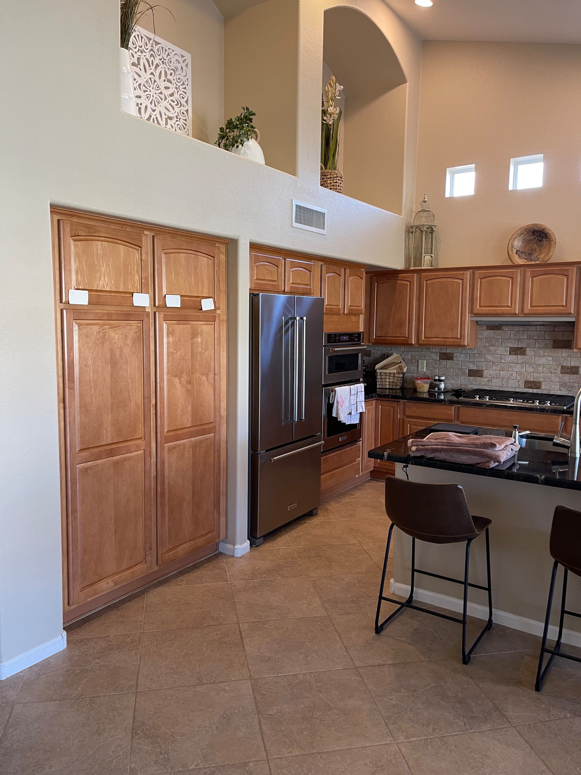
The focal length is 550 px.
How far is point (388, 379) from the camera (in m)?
5.742
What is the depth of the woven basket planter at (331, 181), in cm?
451.6
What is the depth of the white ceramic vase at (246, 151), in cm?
366.6
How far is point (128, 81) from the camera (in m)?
2.939
